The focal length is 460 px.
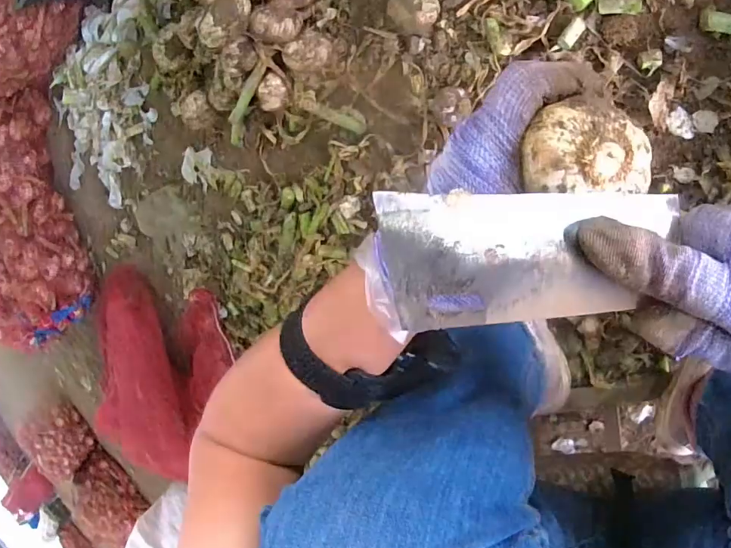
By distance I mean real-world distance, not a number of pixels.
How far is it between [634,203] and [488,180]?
61 mm

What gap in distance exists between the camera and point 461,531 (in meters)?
0.164

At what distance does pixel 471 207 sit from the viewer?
0.161 meters

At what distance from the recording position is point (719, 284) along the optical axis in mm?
134

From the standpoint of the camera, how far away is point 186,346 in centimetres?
81.0

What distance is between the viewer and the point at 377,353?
0.249 metres

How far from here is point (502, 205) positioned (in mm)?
162

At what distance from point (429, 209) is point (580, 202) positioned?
0.193 feet

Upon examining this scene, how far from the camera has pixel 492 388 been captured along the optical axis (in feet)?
1.064

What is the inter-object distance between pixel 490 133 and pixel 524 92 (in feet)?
0.075

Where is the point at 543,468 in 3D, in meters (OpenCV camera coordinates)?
(0.179, 0.213, 0.442)

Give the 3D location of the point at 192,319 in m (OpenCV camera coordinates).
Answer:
(-0.321, 0.078, 0.800)

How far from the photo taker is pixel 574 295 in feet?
0.531

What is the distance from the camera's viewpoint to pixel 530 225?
0.161 metres

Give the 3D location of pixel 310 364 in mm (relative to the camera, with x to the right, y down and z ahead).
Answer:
(-31, 47, 247)
